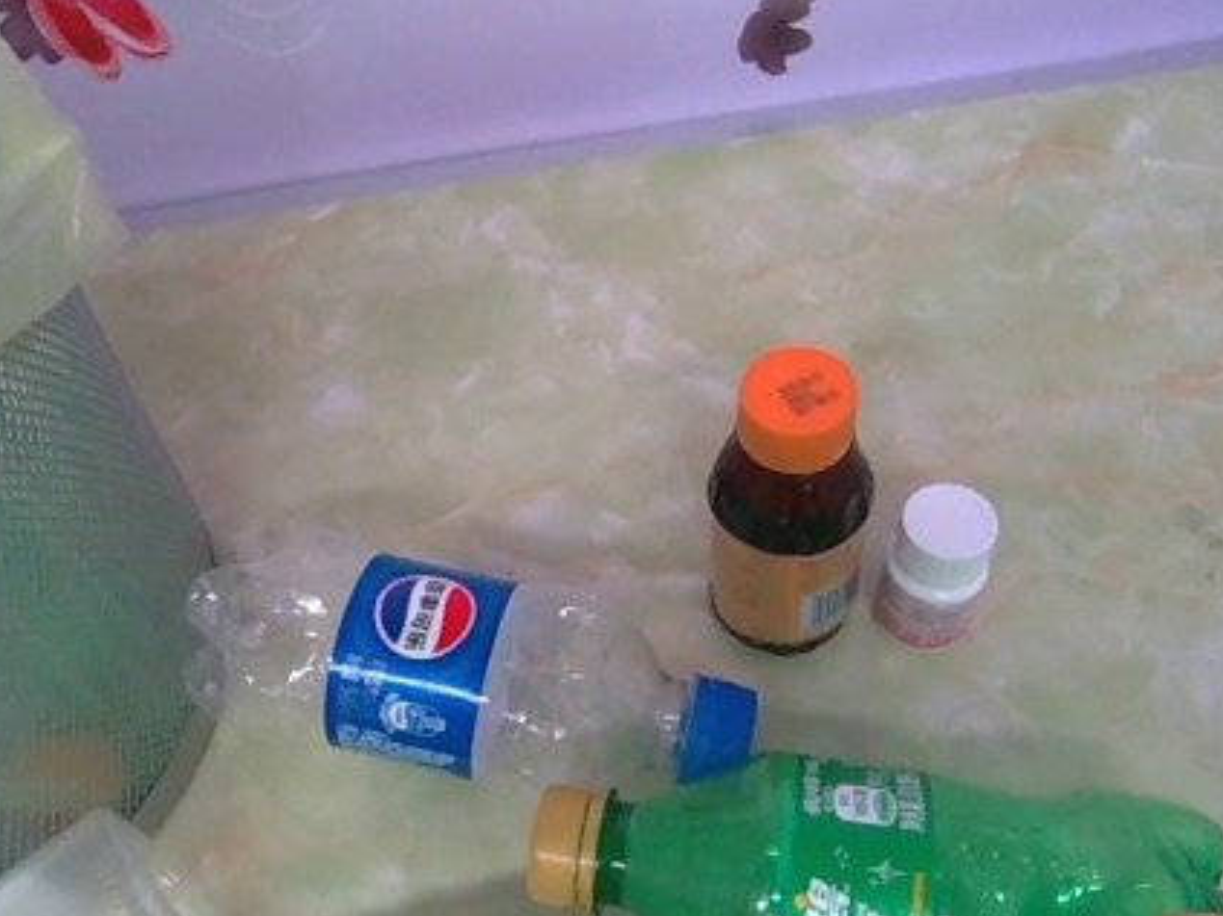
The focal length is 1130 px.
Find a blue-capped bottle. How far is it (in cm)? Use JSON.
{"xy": [464, 674], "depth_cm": 29.0}
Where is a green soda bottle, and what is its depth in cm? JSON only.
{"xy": [874, 894], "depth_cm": 24.4}
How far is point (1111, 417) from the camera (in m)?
0.379
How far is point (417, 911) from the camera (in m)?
0.313
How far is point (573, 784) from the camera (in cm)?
29.8
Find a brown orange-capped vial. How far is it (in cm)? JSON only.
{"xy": [790, 475], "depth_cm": 27.9}
